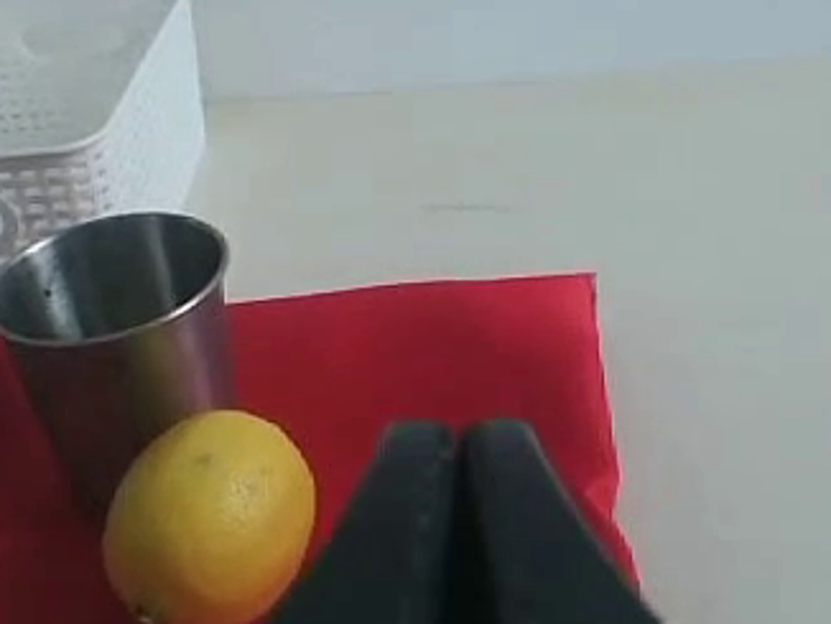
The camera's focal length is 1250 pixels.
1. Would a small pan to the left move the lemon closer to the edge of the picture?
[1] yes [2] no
2
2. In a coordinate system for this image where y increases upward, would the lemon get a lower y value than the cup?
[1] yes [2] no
1
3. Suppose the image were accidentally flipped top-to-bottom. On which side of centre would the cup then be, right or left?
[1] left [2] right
1
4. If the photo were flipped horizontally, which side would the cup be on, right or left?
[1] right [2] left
1
